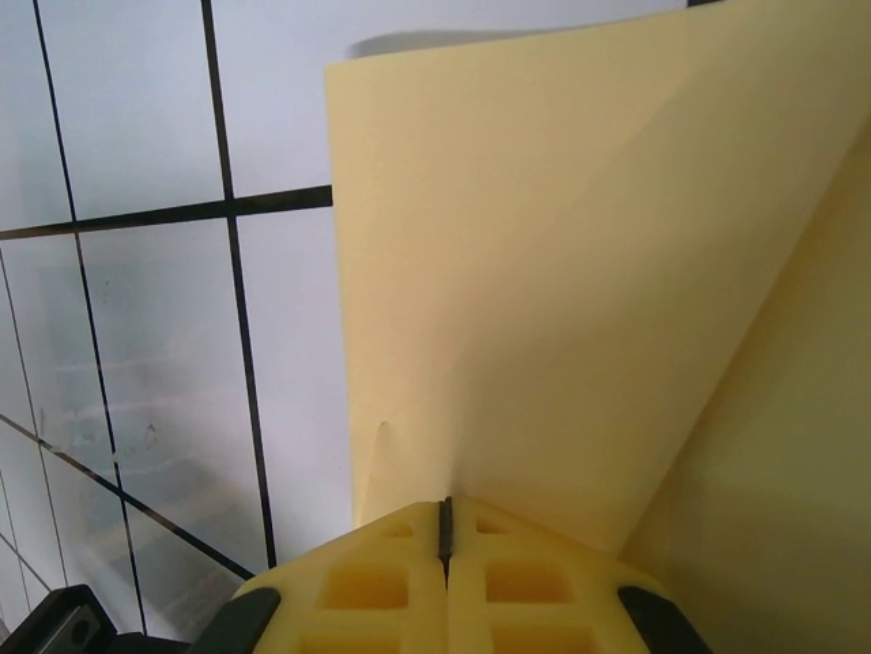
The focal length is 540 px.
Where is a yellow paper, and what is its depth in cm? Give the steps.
Location: (573, 210)
Edges: (597, 28), (630, 528)
Size in pixels = √((630 - 597)² + (528 - 28)²) = 501 px
Physical size ≈ 6.6 cm
Depth = focal length · physical size / size in pixels = 540 · 6.6 / 501 = 7.1 cm
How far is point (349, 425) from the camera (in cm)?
11.0
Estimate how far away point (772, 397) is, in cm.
6.1
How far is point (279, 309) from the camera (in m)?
0.118
